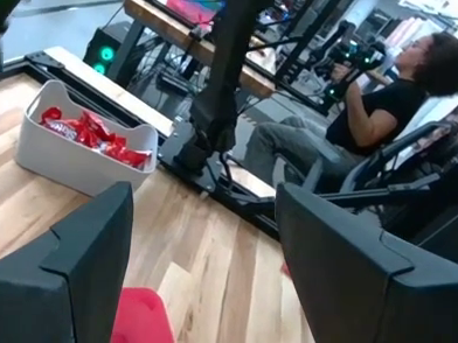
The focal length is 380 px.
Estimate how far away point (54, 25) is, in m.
3.208
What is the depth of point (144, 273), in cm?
49.5
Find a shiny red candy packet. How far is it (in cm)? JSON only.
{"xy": [84, 131], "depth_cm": 56.4}
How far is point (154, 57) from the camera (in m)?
2.776
